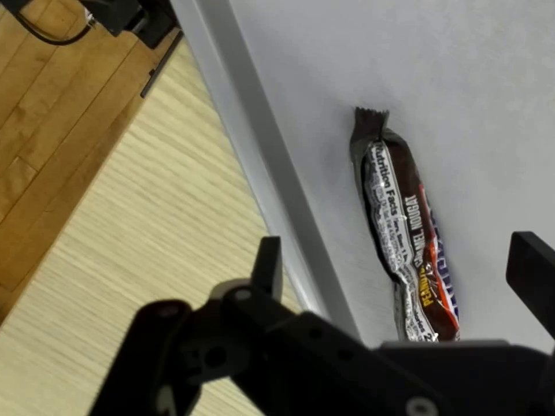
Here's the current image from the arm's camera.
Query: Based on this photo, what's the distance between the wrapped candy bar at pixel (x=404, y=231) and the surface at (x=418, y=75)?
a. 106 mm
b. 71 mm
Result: b
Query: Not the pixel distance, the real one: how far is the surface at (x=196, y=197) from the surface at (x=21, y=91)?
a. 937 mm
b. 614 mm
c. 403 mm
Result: a
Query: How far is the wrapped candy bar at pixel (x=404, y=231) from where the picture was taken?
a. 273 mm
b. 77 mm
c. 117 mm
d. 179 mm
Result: d
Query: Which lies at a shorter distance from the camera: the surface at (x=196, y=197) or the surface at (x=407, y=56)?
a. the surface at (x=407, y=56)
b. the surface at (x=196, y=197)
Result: a
